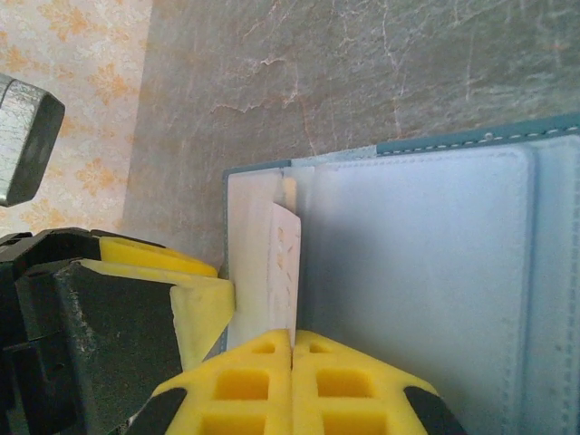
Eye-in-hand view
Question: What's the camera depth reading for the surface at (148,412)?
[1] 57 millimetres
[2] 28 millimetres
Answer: [1] 57 millimetres

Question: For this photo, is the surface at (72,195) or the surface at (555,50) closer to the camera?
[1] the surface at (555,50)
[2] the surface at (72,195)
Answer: [1] the surface at (555,50)

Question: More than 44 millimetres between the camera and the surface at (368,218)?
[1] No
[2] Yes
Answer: [2] Yes

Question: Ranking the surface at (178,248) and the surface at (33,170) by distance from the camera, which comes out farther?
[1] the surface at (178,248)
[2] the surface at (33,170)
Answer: [1] the surface at (178,248)

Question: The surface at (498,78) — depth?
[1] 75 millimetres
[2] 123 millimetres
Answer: [1] 75 millimetres

